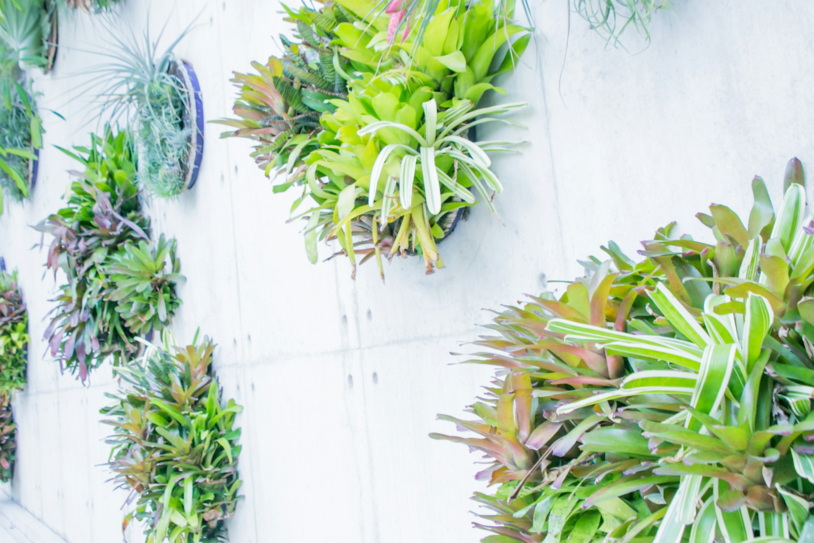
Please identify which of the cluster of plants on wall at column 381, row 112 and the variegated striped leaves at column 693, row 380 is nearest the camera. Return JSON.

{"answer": "variegated striped leaves"}

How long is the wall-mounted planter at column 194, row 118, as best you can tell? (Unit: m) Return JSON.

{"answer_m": 0.59}

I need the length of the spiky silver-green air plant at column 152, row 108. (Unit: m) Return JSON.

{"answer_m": 0.87}

